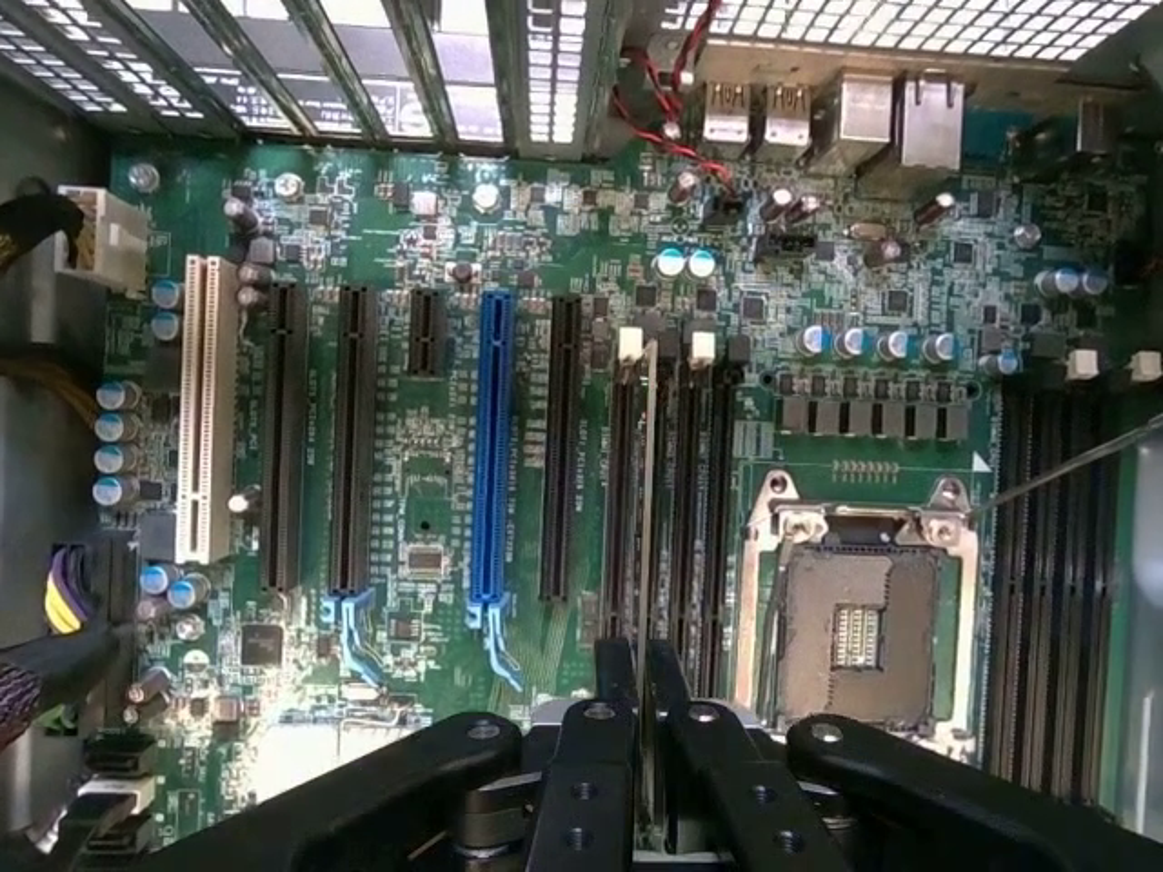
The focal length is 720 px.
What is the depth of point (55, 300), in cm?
19.7
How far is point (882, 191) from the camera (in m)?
0.22
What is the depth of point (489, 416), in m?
0.21
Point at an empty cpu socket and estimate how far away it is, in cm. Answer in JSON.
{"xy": [854, 627], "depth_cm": 22.2}
